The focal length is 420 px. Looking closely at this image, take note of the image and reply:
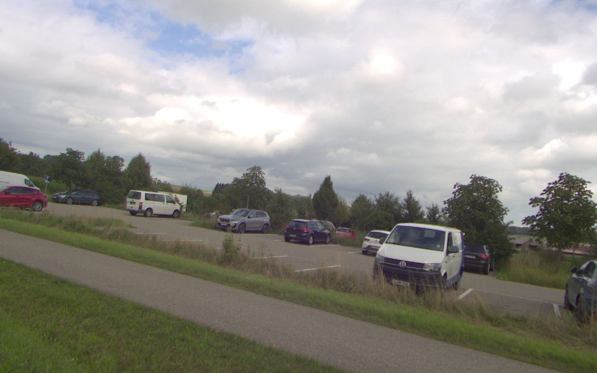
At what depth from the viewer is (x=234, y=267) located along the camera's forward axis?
41.7 feet

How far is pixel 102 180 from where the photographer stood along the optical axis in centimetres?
4522

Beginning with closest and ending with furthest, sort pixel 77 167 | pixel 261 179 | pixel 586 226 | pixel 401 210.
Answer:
pixel 586 226 < pixel 261 179 < pixel 77 167 < pixel 401 210

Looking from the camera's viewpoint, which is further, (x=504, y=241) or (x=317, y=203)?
(x=317, y=203)

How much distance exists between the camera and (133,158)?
60.0m

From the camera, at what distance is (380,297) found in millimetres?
10298

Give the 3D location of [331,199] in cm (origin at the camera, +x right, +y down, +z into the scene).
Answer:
(356, 140, 4530)

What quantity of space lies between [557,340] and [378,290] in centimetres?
398

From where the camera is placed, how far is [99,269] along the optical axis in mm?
9290

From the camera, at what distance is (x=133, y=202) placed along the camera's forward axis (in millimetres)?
32779

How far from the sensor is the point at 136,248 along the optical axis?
42.5 ft

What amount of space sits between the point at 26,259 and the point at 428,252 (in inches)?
385

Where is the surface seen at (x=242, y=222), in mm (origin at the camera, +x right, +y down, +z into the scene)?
(-3739, 2345, 27924)

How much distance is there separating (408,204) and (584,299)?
4462cm

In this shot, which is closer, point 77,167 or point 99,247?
point 99,247

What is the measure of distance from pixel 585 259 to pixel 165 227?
3053 centimetres

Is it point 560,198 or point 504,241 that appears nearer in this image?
point 560,198

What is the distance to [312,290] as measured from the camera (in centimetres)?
951

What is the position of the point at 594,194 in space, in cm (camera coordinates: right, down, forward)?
(1465, 41, 2081)

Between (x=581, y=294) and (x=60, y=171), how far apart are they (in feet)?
141

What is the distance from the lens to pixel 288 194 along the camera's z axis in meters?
60.2

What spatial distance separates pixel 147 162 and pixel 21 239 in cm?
5106

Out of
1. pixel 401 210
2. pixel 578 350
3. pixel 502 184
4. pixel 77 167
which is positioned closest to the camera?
pixel 578 350
